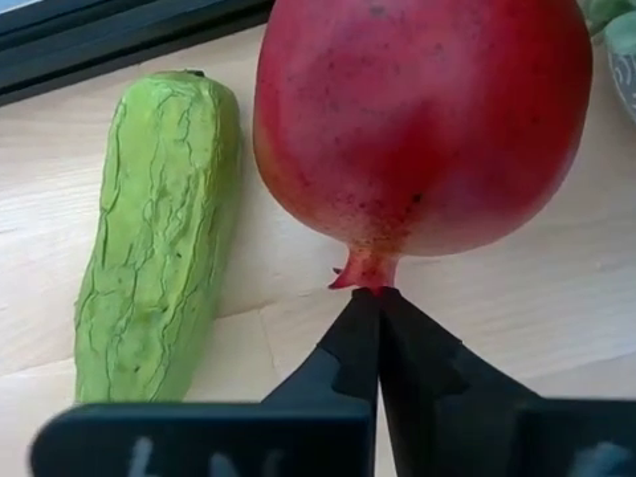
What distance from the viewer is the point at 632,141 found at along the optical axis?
0.14 meters

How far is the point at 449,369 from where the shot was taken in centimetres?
6.4

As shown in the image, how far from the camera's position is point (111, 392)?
4.94 inches

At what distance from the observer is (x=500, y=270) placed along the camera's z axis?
14.5cm

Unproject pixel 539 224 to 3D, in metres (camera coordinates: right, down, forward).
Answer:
(0.076, -0.005, 0.144)

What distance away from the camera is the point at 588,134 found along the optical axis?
0.467 ft

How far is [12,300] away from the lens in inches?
6.46

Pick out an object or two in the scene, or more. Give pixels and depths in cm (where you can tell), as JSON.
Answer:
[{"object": "green cucumber", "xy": [157, 239], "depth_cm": 12.7}, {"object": "red round fruit", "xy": [422, 119]}]

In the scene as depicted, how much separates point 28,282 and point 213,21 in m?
0.12

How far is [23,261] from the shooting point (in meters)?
0.16

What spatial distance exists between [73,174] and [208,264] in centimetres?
7.2

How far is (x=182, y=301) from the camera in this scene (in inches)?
5.07

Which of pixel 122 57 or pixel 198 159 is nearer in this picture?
pixel 198 159

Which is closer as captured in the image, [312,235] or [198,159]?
[198,159]

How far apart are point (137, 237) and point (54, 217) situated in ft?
0.19

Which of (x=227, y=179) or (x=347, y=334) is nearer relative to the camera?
(x=347, y=334)

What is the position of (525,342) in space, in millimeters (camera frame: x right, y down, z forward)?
(71, 36, 143)

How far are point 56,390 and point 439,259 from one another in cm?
14.8
